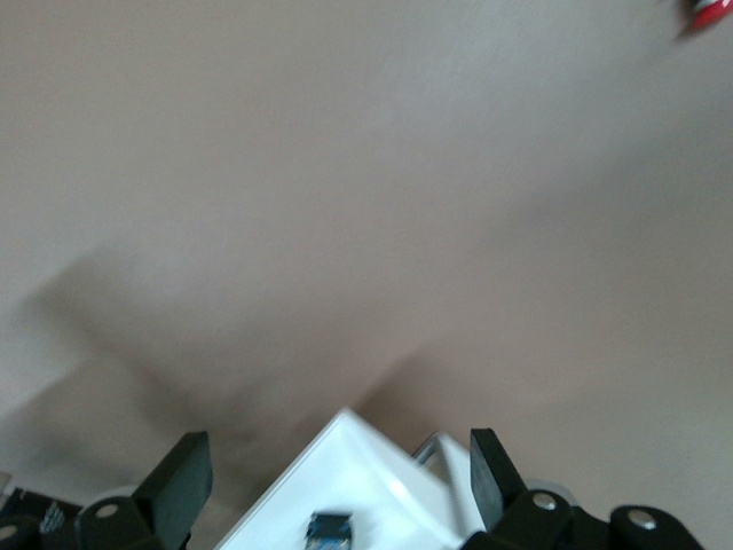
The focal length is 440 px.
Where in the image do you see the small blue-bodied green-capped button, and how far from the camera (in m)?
(330, 528), 0.375 m

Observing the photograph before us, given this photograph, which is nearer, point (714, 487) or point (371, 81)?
point (371, 81)

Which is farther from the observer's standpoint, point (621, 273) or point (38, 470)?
point (38, 470)

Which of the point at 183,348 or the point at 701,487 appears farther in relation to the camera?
the point at 701,487

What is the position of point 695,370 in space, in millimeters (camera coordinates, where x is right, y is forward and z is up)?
(315, 423, -91)

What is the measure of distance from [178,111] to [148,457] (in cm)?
33.4

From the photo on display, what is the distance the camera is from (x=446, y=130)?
1.254 ft

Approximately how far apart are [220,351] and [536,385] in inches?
11.95

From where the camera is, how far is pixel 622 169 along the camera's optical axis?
1.270 feet

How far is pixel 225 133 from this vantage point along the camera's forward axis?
383 millimetres

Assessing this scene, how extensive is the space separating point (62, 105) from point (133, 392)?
267 millimetres

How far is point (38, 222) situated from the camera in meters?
0.398

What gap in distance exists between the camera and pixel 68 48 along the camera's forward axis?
1.214 feet

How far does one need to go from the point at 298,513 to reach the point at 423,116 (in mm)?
361

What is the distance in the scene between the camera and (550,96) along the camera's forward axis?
0.376 metres

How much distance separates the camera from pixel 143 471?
0.443 metres

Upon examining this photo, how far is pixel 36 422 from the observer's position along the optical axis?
433 mm

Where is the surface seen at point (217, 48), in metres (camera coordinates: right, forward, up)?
(-0.128, 0.370, 0.192)
